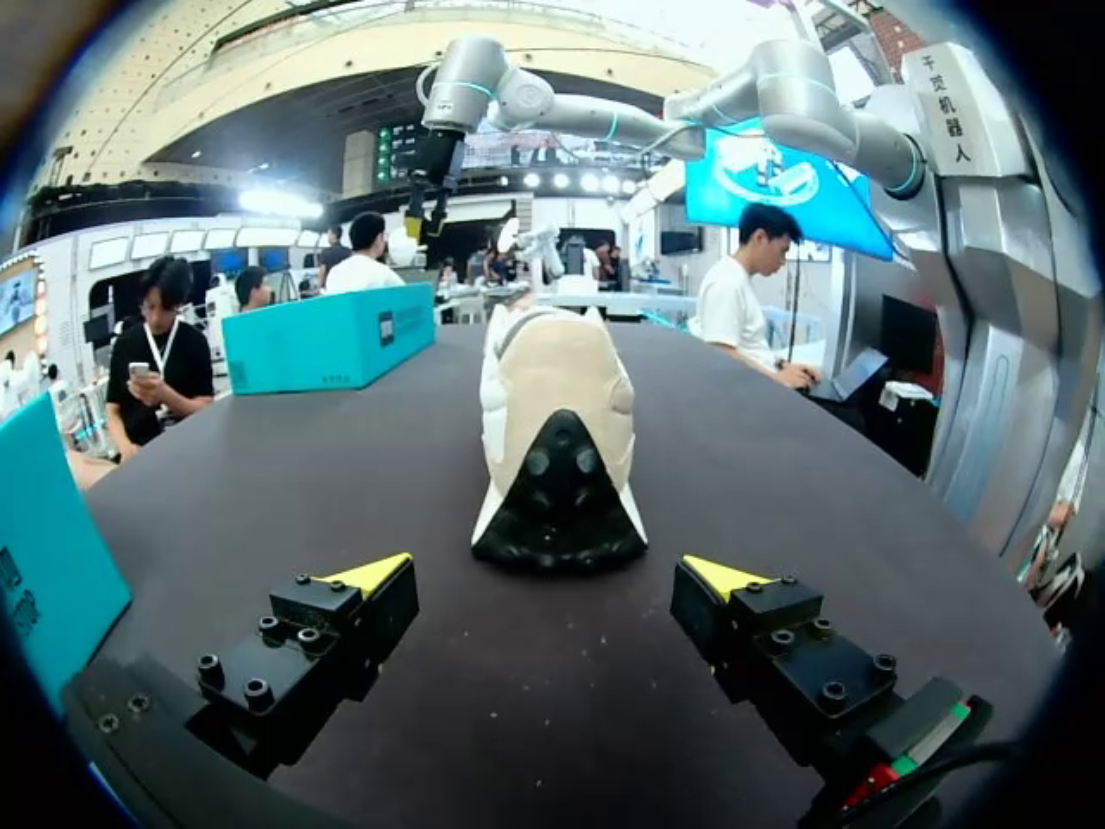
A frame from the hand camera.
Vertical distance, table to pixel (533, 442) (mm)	73
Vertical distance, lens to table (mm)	141
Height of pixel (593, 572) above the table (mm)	0
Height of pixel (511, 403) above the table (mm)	86
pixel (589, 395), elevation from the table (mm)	91
